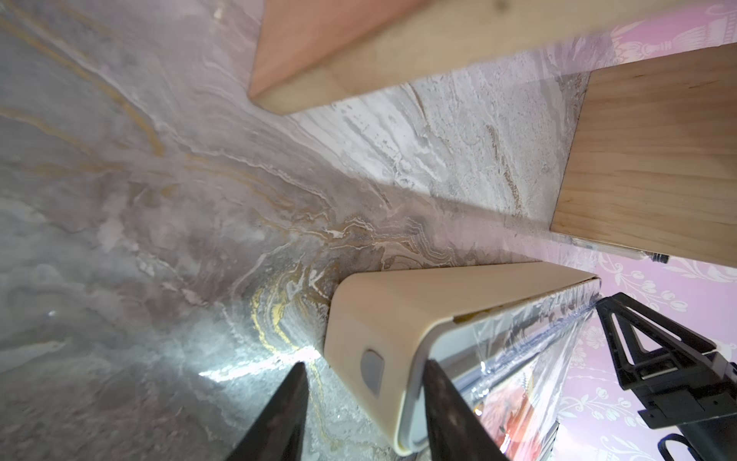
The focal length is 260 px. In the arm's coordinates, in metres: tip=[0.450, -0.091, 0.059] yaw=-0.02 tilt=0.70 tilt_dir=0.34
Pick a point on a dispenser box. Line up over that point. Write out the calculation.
Dispenser box: pixel (399, 319)
Spot straight below the gripper: (308, 314)
Offset right in the picture ~ 0.017 m
Offset up in the picture ~ 0.014 m
Picture right, in the arm's axes = (cos(yaw), sin(yaw)) = (cos(-0.02), sin(-0.02)) = (1.000, -0.020)
Picture up, in the arm's axes = (-sin(yaw), cos(yaw)) = (0.020, 1.000)
Move = offset right * picture right + offset up * picture up = 0.017 * (1.000, -0.020) + 0.014 * (0.020, 1.000) = (0.017, 0.014) m
Target = tip + move = (0.450, -0.091) + (0.017, 0.014) = (0.467, -0.077) m
Distance to move = sqrt(0.017**2 + 0.014**2) = 0.022 m
Lined up before moving (within 0.02 m)? 0.022 >= 0.02, so no
